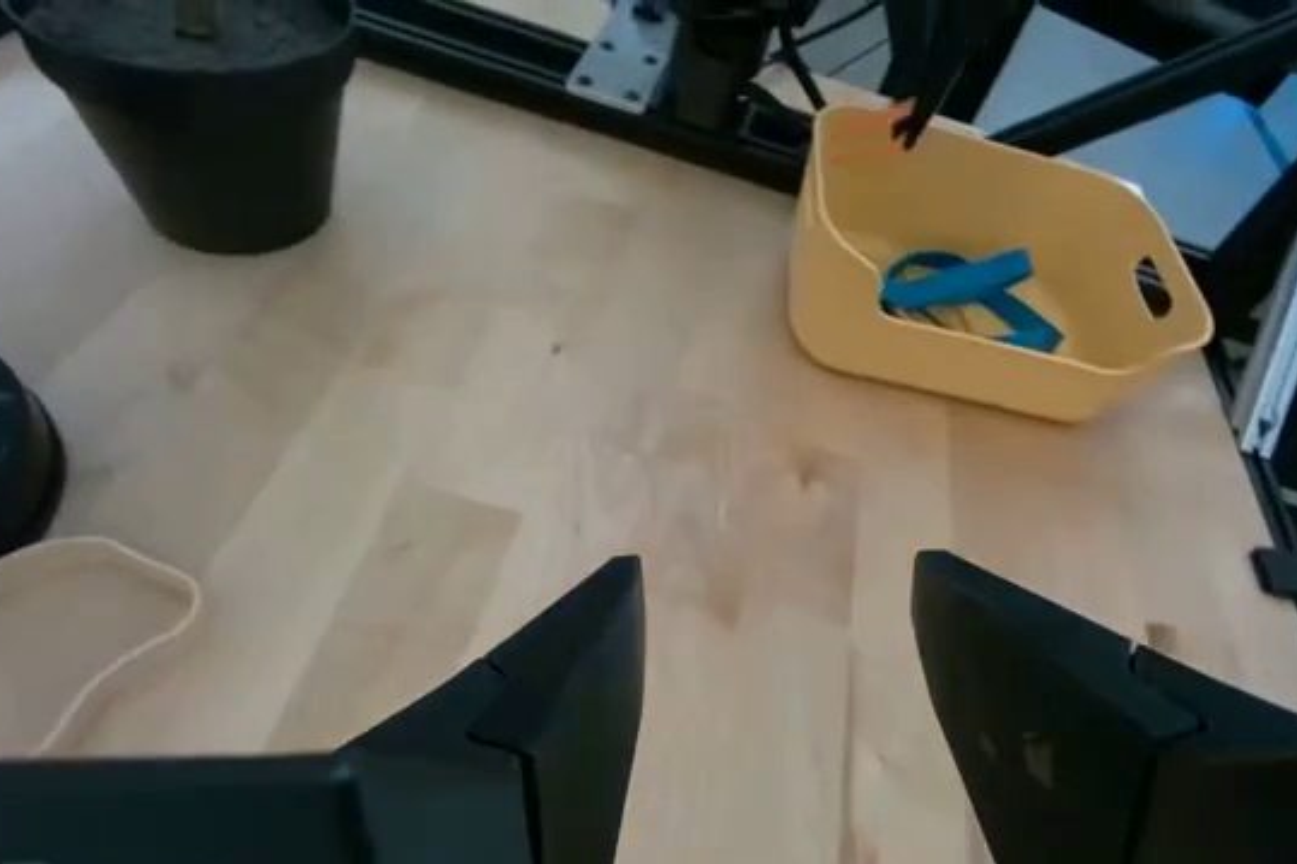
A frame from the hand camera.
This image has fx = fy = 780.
Looking at the yellow bin, how wide is it?
Answer: Somewhere near 8 inches.
Which is further off, the yellow bin or the dark pot at (217,135)?
Answer: The yellow bin is further away.
